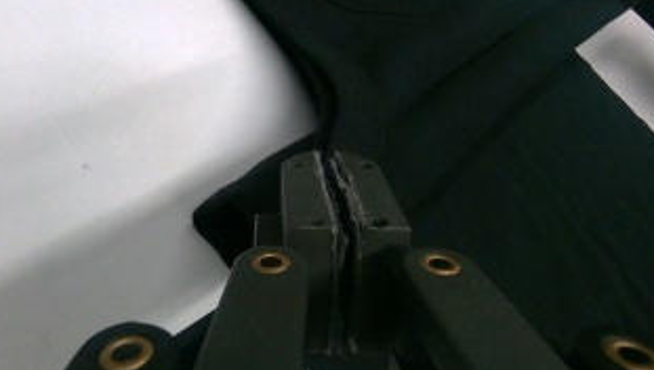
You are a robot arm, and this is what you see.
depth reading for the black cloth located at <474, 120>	25.8 cm.
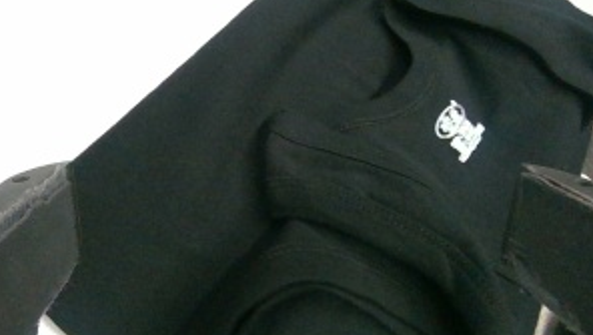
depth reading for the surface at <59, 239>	7.9 cm.
